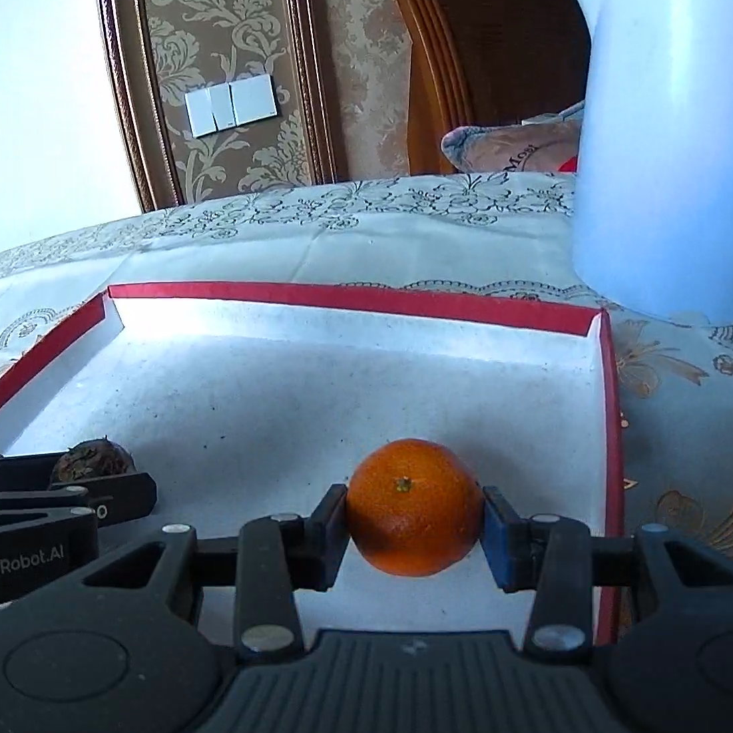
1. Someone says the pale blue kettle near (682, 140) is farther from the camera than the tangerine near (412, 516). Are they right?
yes
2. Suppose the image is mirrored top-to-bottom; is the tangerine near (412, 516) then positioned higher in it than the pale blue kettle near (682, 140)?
yes
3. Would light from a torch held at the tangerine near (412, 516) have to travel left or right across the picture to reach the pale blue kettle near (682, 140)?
right
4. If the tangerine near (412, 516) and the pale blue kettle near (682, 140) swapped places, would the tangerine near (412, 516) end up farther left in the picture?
no
